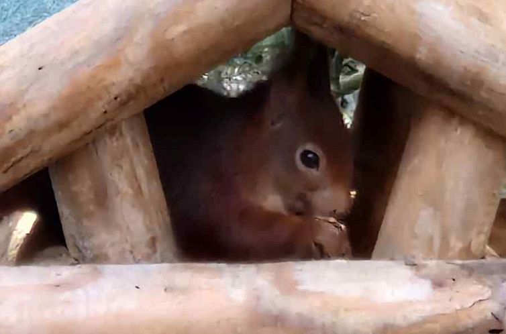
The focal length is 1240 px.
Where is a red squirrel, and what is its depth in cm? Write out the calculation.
Location: (256, 165)
Opposite edges: (180, 248), (329, 85)
Span in the image = sqrt((329 - 180)^2 + (248 - 85)^2) = 221 px
True span ≈ 10.5 cm
Distance from the camera = focal length * true span / span in the image = 1240 * 10.5 / 221 = 58.9 cm
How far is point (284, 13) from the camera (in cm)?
49.3
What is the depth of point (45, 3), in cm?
64.8
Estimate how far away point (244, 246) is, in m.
0.56
